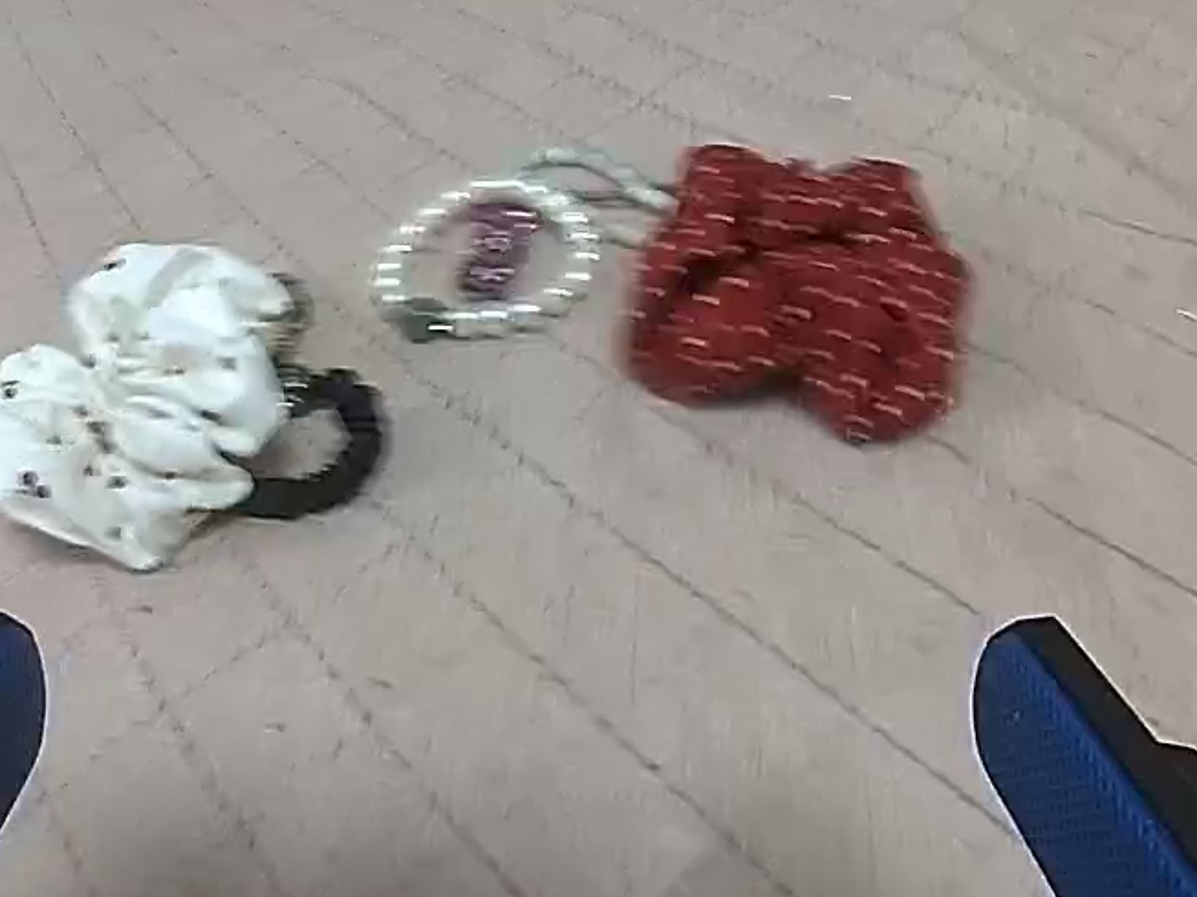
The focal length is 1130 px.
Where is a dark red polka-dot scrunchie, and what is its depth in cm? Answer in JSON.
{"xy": [778, 268], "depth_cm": 25.8}
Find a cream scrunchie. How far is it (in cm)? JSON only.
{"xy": [118, 442], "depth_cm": 24.9}
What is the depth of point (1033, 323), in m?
0.265
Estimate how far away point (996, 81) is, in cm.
35.7
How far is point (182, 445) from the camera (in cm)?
24.9
